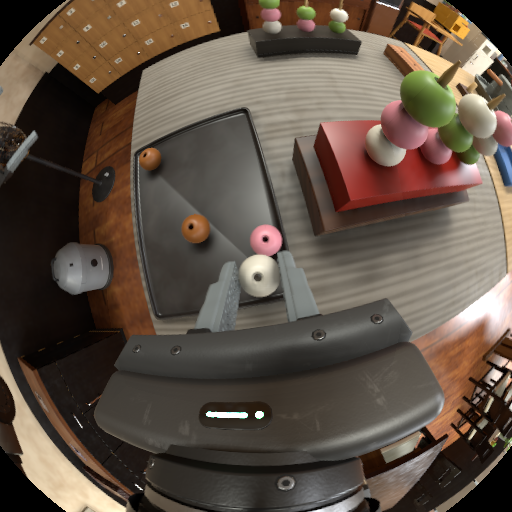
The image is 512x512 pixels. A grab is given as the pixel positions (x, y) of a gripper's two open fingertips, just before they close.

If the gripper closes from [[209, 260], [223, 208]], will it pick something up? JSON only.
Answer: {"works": false, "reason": "slips"}

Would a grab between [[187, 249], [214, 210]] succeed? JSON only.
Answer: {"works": true}

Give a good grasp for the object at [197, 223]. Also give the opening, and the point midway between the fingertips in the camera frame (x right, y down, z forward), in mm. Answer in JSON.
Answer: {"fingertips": [[193, 251], [207, 208]], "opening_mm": 53, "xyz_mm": [-64, -30, 215]}

